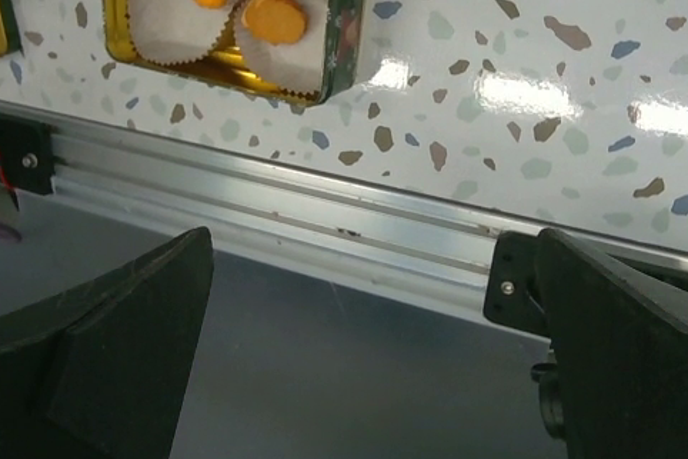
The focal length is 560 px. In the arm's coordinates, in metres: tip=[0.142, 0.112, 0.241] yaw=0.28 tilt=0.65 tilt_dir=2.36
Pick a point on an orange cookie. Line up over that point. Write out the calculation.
Orange cookie: at (273, 19)
Spot straight below the gripper: (505, 94)
Error right in the picture ~ -0.149 m
Error up in the picture ~ 0.045 m
Picture right, in the arm's axes = (cos(yaw), sin(yaw)) = (cos(0.28), sin(0.28)) = (0.961, 0.276)
Picture up, in the arm's axes = (-sin(yaw), cos(yaw)) = (-0.276, 0.961)
Move = error right * picture right + error up * picture up = -0.149 * (0.961, 0.276) + 0.045 * (-0.276, 0.961) = (-0.156, 0.002) m
Target = tip + move = (0.142, 0.112) + (-0.156, 0.002) = (-0.014, 0.114) m
Length of the move = sqrt((-0.156)**2 + 0.002**2) = 0.156 m
Lined up to begin with (within 0.02 m)? 0.156 >= 0.02, so no
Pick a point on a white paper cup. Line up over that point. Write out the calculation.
White paper cup: at (174, 30)
Spot straight below the gripper: (505, 94)
Error right in the picture ~ -0.244 m
Error up in the picture ~ 0.035 m
Picture right, in the arm's axes = (cos(yaw), sin(yaw)) = (cos(0.28), sin(0.28)) = (0.961, 0.276)
Picture up, in the arm's axes = (-sin(yaw), cos(yaw)) = (-0.276, 0.961)
Move = error right * picture right + error up * picture up = -0.244 * (0.961, 0.276) + 0.035 * (-0.276, 0.961) = (-0.244, -0.034) m
Target = tip + move = (0.142, 0.112) + (-0.244, -0.034) = (-0.102, 0.078) m
Length of the move = sqrt((-0.244)**2 + (-0.034)**2) = 0.246 m
Lined up to begin with (within 0.02 m)? 0.246 >= 0.02, so no
